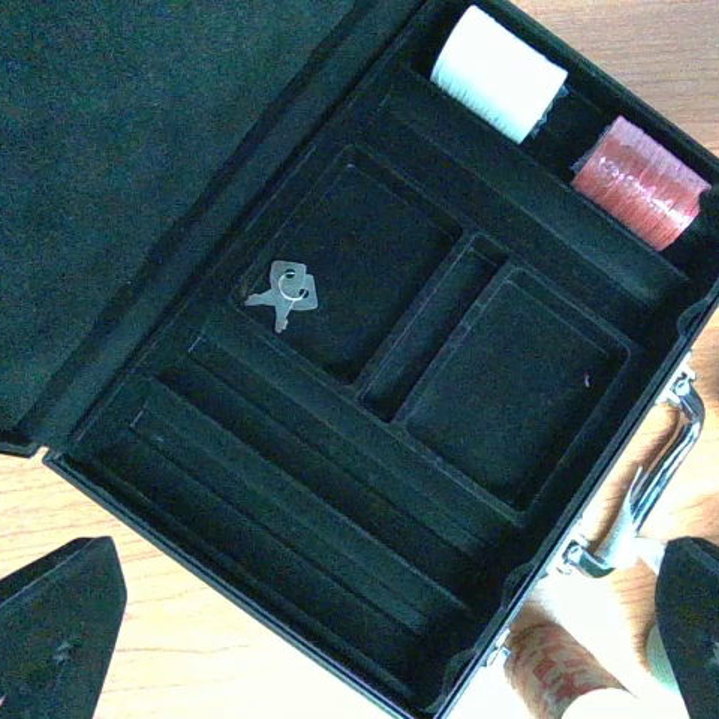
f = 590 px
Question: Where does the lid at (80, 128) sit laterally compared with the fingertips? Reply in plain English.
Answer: Should be 104 millimeters to the left.

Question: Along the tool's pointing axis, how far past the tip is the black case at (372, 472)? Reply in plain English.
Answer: About 151 millimeters, forward only.

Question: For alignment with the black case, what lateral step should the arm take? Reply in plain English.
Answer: 8 millimeters to the left, roughly.

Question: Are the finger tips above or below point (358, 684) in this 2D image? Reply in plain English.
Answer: The finger tips appear above point (358, 684) in the 2D image.

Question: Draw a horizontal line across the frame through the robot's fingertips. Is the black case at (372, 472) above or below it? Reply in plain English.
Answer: The black case at (372, 472) appears above the robot's fingertips in the frame.

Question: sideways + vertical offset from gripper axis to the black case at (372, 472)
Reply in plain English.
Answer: It's 8 millimeters to the left and 87 millimeters down in the gripper's frame.

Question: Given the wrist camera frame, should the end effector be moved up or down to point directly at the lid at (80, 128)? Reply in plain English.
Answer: Move up in the image.

